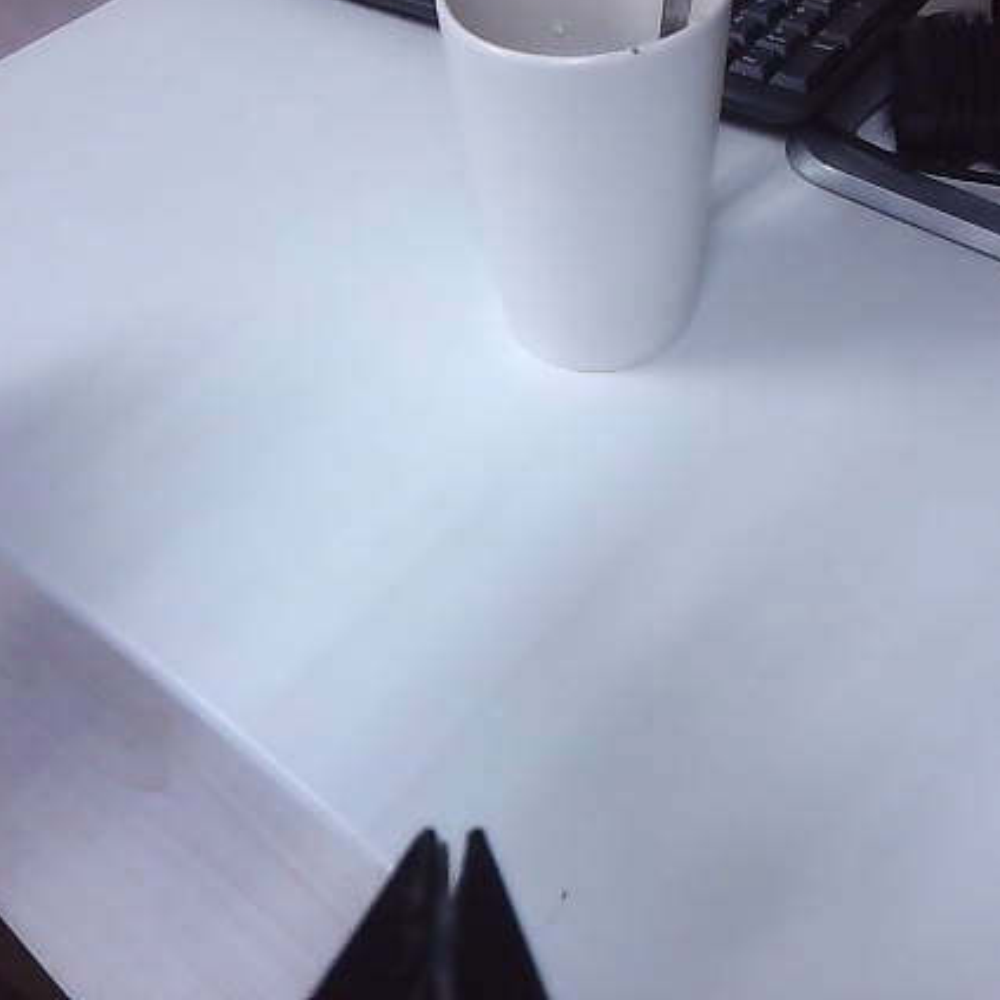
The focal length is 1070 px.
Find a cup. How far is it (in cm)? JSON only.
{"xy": [583, 109], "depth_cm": 28.9}
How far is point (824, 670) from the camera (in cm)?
29.2
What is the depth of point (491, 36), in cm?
32.6
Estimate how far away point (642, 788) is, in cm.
27.4
